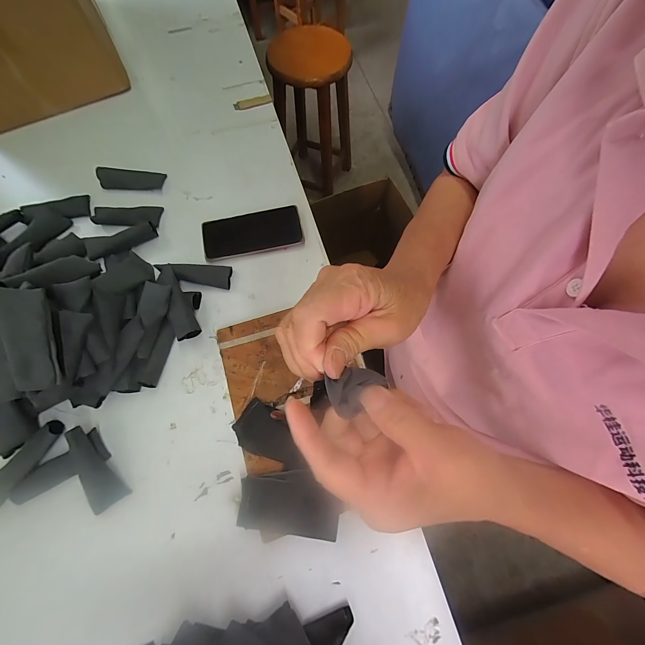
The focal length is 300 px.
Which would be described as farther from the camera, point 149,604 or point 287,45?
point 287,45

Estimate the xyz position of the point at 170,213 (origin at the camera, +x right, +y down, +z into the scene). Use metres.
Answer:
(-0.262, -0.189, 0.512)

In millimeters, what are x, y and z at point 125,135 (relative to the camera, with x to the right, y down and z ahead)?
(-377, -358, 568)

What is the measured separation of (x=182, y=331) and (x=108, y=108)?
51.8cm

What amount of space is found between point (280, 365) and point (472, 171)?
1.033 ft

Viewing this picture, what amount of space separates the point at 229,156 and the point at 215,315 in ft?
1.05

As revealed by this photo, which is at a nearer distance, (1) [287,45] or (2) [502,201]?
(2) [502,201]

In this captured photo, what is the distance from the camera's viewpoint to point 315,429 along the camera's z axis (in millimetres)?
166

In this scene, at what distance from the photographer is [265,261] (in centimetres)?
48.3

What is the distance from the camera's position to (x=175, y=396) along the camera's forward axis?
41.2 centimetres

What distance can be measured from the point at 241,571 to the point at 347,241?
1.12 metres

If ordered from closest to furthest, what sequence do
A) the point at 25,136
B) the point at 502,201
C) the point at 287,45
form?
1. the point at 502,201
2. the point at 25,136
3. the point at 287,45

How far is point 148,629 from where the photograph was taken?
1.077 ft

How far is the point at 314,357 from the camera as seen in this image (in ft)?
0.54

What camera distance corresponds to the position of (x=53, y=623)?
0.34 m

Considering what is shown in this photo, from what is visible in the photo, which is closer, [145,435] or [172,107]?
[145,435]

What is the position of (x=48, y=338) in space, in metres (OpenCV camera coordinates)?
(-0.290, 0.017, 0.314)

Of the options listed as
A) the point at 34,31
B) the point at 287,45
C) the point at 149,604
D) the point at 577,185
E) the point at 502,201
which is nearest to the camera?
the point at 577,185

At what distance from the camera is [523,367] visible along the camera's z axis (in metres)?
0.23

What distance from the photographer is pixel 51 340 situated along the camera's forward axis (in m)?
0.32

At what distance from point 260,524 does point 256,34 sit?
2.47 m

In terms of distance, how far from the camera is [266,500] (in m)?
0.35

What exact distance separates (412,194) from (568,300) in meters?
1.51
